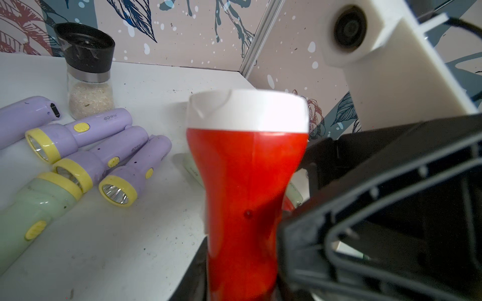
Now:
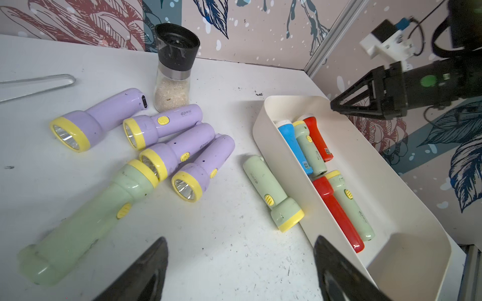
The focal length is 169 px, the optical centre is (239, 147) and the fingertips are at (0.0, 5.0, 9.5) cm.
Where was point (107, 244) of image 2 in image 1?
[17, 272]
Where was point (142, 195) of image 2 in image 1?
[60, 209]
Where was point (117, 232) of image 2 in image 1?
[30, 256]
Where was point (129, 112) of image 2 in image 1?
[35, 123]
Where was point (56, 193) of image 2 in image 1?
out of view
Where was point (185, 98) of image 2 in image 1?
[108, 103]
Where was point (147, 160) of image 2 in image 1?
[64, 170]
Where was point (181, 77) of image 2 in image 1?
[99, 80]
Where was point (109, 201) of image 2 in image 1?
[14, 223]
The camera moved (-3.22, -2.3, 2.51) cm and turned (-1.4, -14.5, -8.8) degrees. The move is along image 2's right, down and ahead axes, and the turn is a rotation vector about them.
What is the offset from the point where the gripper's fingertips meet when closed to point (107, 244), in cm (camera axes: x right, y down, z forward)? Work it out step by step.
In image 1: (17, 272)
Lens distortion: small
With the camera's turn undone = (17, 272) rotated by (1.4, 14.5, 8.8) degrees = (97, 214)
Parallax in y = 214 - 244 = -30 px
Pixels from centre = 214 - 147 = 67 px
Depth = (focal length · move down - pixels from centre · move ahead) / parallax = (169 · (-2.3) - 67 · 2.51) / (-30) = (-388.7 - 168.17) / (-30) = -556.87 / (-30) = 18.6 cm
Right of the camera ≈ -14.6 cm
Down from the camera ≈ 10.1 cm
From the fingertips = (right, down, depth) - fingertips = (-14.6, 10.1, 18.6) - (0.0, 5.0, 9.5) = (-14.6, 5.1, 9.1) cm
Is that point where the fingertips would close? no
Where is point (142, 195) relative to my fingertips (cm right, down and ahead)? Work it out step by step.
In image 1: (60, 209)
Lens distortion: small
With the camera's turn undone = (60, 209) rotated by (1.4, 14.5, 8.8) degrees = (128, 173)
Parallax in y = 173 - 195 = -22 px
Pixels from centre = 173 - 147 = 26 px
Depth = (focal length · move down - pixels from centre · move ahead) / parallax = (169 · (-2.3) - 26 · 2.51) / (-22) = (-388.7 - 65.26) / (-22) = -453.96 / (-22) = 20.6 cm
Right of the camera ≈ -11.9 cm
Down from the camera ≈ 5.5 cm
From the fingertips = (right, down, depth) - fingertips = (-11.9, 5.5, 20.6) - (0.0, 5.0, 9.5) = (-11.9, 0.5, 11.1) cm
Is that point where the fingertips would close? no
